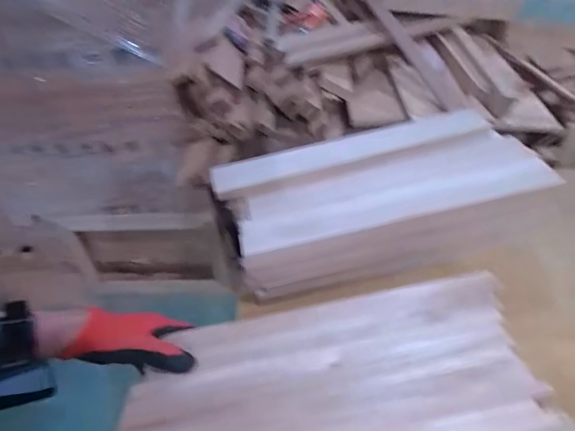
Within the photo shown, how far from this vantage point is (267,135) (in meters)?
1.098

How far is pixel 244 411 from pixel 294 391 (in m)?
0.057

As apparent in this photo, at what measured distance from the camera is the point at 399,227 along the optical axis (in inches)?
20.49

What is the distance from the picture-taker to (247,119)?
1.034 meters

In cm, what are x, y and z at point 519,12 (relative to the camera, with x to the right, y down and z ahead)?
(87.8, -76.7, 143.2)

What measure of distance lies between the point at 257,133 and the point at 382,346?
77.3cm

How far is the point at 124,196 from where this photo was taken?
133.9 centimetres

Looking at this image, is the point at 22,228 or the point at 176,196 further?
the point at 22,228

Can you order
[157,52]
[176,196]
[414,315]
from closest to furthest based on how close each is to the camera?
1. [414,315]
2. [157,52]
3. [176,196]

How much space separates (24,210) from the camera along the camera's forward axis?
58.80 inches

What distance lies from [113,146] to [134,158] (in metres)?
0.067

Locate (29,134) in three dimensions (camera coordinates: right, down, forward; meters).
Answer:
(-0.755, -0.238, 1.160)

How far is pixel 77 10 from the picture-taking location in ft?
2.919

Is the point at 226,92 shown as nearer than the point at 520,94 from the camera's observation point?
Yes

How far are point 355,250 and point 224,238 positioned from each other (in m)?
0.987

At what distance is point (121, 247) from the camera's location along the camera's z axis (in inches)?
63.37

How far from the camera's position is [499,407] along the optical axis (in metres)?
0.389

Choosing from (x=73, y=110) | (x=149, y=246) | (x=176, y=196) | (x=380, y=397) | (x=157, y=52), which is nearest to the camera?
(x=380, y=397)

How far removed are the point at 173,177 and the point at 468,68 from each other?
1.032 m

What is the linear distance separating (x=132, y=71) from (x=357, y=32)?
0.658 meters

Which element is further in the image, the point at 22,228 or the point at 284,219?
the point at 22,228

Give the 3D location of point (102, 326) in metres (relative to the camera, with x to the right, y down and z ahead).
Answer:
(-0.205, 0.123, 0.437)

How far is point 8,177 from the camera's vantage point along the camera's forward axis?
1357 millimetres
